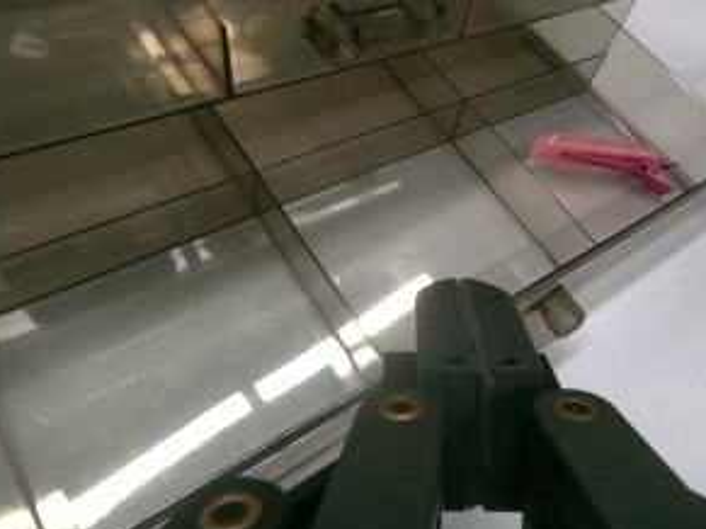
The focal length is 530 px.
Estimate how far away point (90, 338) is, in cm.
12.4
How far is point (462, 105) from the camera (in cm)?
17.7
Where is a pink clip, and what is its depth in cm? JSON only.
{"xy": [602, 156], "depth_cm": 18.4}
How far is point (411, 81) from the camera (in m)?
0.19
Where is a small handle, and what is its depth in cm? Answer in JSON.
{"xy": [559, 314], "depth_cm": 13.6}
